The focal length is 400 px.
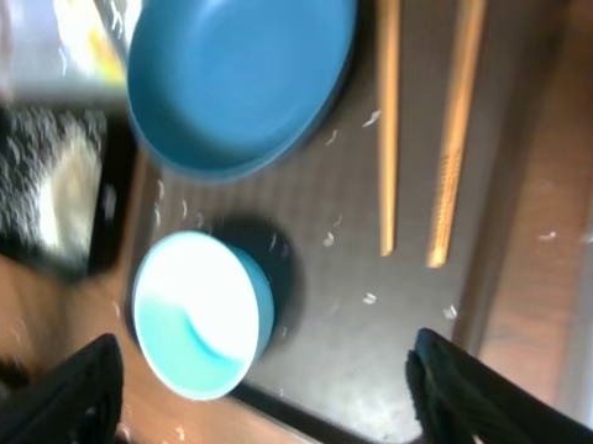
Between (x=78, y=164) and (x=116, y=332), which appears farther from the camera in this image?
(x=78, y=164)

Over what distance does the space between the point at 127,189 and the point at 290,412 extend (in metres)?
0.257

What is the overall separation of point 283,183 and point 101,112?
23.0 centimetres

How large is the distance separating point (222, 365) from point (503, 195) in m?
0.240

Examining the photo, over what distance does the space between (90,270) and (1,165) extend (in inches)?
9.55

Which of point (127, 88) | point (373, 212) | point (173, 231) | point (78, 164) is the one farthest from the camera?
point (78, 164)

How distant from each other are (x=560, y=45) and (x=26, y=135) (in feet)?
1.797

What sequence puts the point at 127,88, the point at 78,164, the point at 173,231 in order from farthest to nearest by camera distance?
the point at 78,164
the point at 173,231
the point at 127,88

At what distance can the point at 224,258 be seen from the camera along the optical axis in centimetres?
31.3

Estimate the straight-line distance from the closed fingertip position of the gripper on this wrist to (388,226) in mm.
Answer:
202

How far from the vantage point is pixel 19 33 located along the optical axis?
493 millimetres

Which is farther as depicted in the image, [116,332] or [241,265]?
[116,332]

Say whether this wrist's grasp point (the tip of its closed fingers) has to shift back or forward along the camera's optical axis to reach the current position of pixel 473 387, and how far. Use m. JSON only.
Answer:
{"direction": "back", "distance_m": 0.022}

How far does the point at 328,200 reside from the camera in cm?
30.1

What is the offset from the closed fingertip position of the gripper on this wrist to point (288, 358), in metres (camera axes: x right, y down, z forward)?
(0.002, 0.071, 0.216)

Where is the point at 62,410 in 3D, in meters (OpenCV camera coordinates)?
(-0.039, 0.031, 0.063)

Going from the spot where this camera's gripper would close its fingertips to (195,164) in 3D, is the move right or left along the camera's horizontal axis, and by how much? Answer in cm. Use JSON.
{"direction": "left", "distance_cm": 7.2}

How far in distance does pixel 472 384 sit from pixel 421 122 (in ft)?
0.750

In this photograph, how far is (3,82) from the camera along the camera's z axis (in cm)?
50.2

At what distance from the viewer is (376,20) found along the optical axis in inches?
11.41

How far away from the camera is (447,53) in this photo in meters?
0.268

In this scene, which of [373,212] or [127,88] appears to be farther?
[127,88]

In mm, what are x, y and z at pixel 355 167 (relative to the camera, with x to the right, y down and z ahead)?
(41, -39, 293)

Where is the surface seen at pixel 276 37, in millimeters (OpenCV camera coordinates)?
(-17, -149, 322)

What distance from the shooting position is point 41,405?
0.058 metres

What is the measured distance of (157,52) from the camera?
0.344m

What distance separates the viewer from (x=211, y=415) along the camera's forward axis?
34.1cm
